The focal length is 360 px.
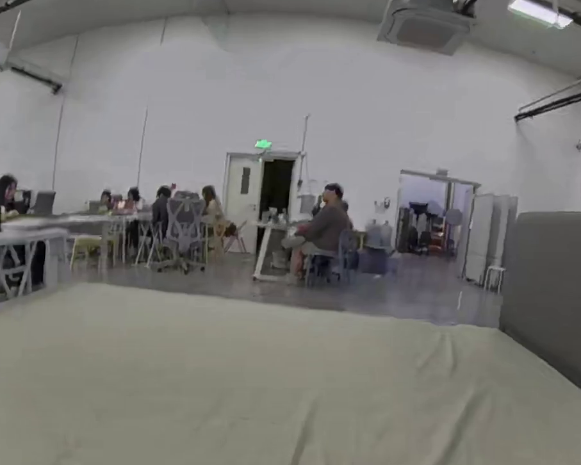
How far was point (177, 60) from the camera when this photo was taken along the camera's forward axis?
734.6 centimetres

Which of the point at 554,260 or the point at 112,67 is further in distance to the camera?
the point at 112,67

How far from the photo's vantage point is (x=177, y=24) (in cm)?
731.9

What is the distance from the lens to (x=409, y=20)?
11.858ft

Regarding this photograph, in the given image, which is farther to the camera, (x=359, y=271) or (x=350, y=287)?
(x=359, y=271)

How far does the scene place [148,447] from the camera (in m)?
0.47

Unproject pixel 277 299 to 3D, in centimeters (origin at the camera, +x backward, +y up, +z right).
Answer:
(-385.2, -70.9, -14.3)

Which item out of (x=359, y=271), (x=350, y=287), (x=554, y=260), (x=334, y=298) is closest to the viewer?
(x=554, y=260)

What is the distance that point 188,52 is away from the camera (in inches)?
288.44

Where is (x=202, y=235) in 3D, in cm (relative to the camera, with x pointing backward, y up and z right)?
(-511.0, -1.5, -124.2)

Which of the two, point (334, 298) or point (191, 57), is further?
point (191, 57)

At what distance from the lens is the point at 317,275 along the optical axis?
16.893 feet

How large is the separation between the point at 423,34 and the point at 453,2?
577 millimetres

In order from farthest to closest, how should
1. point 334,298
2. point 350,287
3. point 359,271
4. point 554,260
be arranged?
point 359,271 → point 350,287 → point 334,298 → point 554,260

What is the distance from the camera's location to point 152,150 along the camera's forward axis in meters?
7.45

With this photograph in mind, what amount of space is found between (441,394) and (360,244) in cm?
606.2

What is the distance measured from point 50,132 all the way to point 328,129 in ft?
21.62

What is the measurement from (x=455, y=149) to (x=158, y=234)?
5.86 metres

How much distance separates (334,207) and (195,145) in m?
4.25

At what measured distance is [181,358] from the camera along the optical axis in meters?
0.83

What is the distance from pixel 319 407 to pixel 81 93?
30.531 ft

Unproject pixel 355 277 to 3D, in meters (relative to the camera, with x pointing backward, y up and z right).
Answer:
(-5.741, -0.717, 1.046)

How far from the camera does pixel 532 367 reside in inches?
34.39
